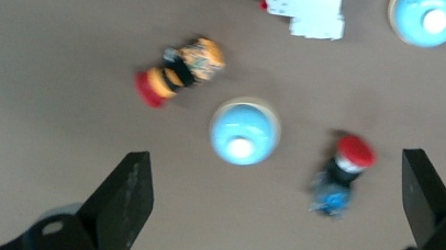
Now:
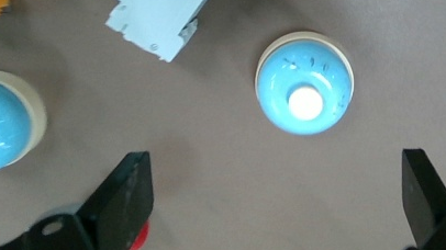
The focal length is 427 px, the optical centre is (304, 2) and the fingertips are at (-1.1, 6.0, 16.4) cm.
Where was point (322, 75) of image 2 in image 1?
out of view
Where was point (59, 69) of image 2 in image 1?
[270, 80]
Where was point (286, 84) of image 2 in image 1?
[416, 17]
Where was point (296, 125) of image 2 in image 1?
[435, 38]
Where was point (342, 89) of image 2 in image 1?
out of view
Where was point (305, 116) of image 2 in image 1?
[439, 29]
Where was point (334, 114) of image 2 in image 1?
out of view
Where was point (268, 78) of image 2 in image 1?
[402, 19]
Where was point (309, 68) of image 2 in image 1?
[426, 0]
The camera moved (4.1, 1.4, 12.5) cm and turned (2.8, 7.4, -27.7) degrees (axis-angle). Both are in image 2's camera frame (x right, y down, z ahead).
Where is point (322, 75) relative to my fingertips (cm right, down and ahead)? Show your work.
Same point in image 1: out of view, so can't triangulate
Estimated depth ≈ 24.9 cm
Right of the camera = (x - centre x) * depth / focal length = (322 - 304) * 24.9 / 427 = 1.0 cm
Down from the camera = (y - centre y) * depth / focal length = (75 - 2) * 24.9 / 427 = 4.3 cm
Offset = (right, down, depth) - fingertips = (1.0, 4.3, 24.9) - (-1.1, 6.0, 16.4) = (2.1, -1.7, 8.5) cm
If I closed now, would that point be between the fingertips? no
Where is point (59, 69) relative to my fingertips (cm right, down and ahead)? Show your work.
Same point in image 1: (270, 80)
Lens distortion: small
With the camera's turn undone = (270, 80) rotated by (-2.8, -7.4, 27.7) degrees = (176, 64)
Disparity in x = 176 - 59 = 117 px
Pixels from centre = 176 - 304 = -128 px
Depth = (focal length * move right - pixels from centre * move ahead) / disparity = (427 * 4.1 - (-128) * 12.5) / 117 = (1750.7 - (-1600)) / 117 = 3350.7 / 117 = 28.6 cm
Right of the camera ≈ -16.6 cm
Down from the camera ≈ 4.5 cm
Offset = (right, down, depth) - fingertips = (-16.6, 4.5, 28.6) - (-1.1, 6.0, 16.4) = (-15.5, -1.5, 12.2) cm
If I closed now, would that point be between the fingertips? no
